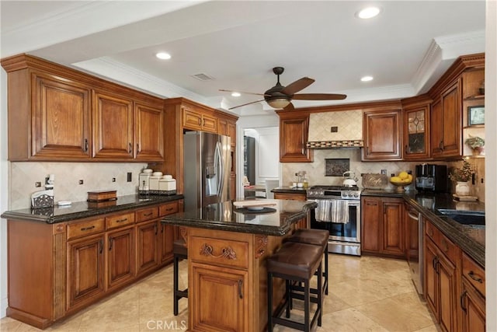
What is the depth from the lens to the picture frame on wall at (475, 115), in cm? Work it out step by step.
Edges: (476, 105), (476, 125)
True size parallel to the image plane ~ 18.6 cm
Size in pixels = 125 - 105 = 20 px
Focal length ~ 270 px
Distance = focal length * true size / size in pixels = 270 * 18.6 / 20 = 251.1 cm
